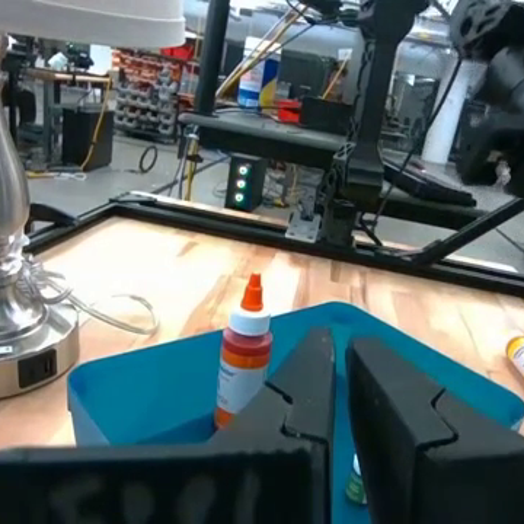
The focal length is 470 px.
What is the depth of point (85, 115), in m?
3.88
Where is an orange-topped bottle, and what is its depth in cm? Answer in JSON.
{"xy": [245, 354], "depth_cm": 32.7}
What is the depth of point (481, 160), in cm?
38.6
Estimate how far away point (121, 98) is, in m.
4.67
